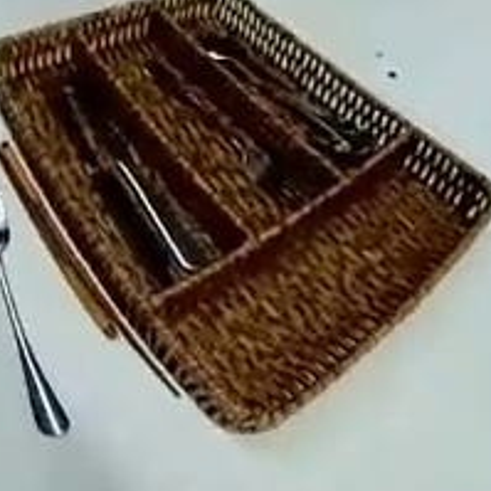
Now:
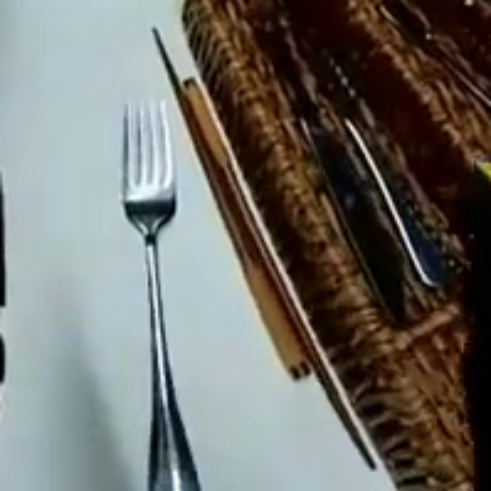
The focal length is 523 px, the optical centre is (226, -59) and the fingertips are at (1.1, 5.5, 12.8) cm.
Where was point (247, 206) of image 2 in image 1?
[56, 227]
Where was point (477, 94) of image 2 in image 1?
[220, 130]
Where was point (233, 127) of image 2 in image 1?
[36, 173]
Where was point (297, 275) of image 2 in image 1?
[95, 268]
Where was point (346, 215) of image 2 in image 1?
[123, 226]
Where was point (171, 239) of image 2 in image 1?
[9, 256]
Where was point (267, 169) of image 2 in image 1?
[58, 200]
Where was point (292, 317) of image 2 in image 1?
[98, 297]
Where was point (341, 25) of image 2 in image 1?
[108, 90]
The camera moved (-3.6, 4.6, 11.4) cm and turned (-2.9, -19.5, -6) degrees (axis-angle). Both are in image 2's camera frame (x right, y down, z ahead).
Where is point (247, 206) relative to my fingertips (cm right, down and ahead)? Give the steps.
In image 1: (56, 227)
Lens distortion: too large to triangulate
Depth ≈ 23.1 cm
Right of the camera ≈ 1.1 cm
Down from the camera ≈ 12.9 cm
From the fingertips = (right, down, depth) - fingertips = (1.1, 12.9, 23.1) - (1.1, 5.5, 12.8) = (0.0, 7.4, 10.3) cm
Would closing now pinch that exact spot? no
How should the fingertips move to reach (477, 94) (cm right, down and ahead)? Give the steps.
In image 1: (220, 130)
Lens distortion: too large to triangulate
Depth ≈ 28.8 cm
Right of the camera ≈ 15.6 cm
Down from the camera ≈ 9.5 cm
From the fingertips = (right, down, depth) - fingertips = (15.6, 9.5, 28.8) - (1.1, 5.5, 12.8) = (14.5, 4.0, 16.0) cm
Would closing now pinch that exact spot? no
